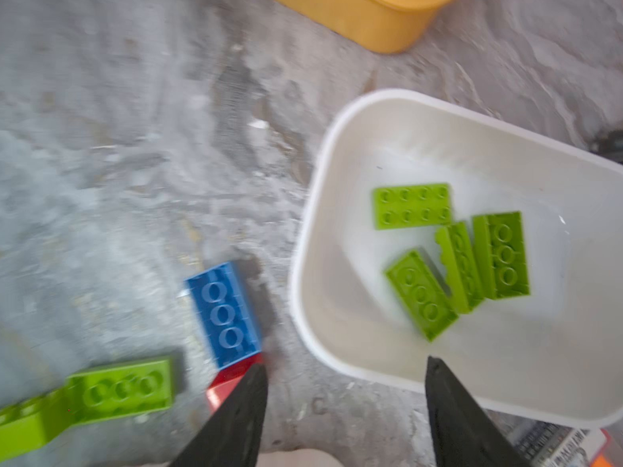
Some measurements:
**Question:** Sweeping across the picture rightward, which of the blue brick near <216, 287> or the green brick near <420, 292> gets touched last?
[1] the blue brick
[2] the green brick
**Answer:** 2

**Question:** In standard pixel coordinates, does the green brick near <420, 292> have a smaller x-coordinate than the blue brick near <216, 287>?
[1] no
[2] yes
**Answer:** 1

